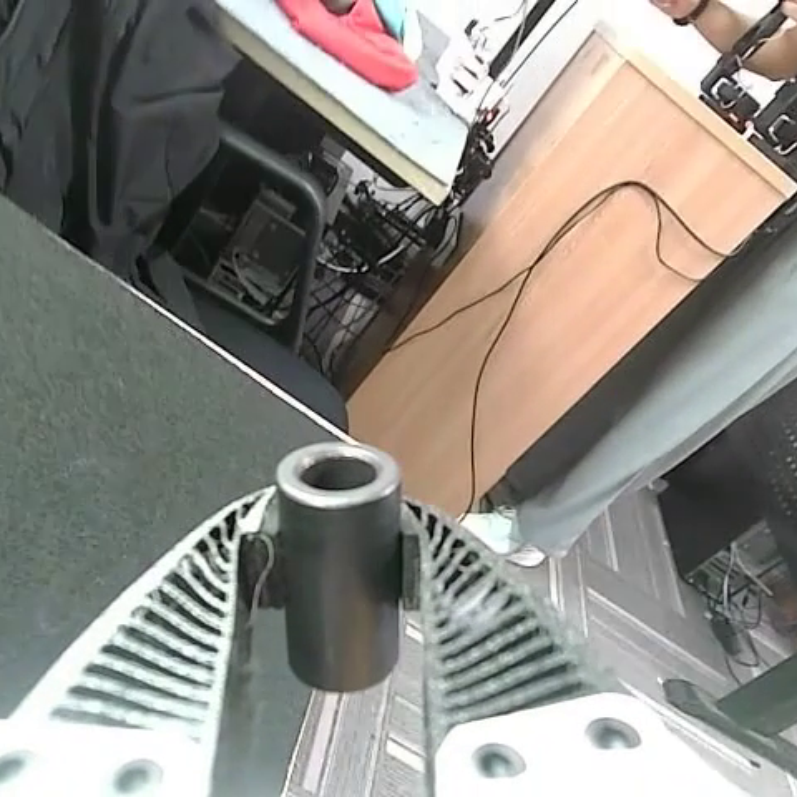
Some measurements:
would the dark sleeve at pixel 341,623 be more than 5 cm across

no

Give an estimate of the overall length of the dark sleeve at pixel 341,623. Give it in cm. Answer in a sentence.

I'd say 4 cm.

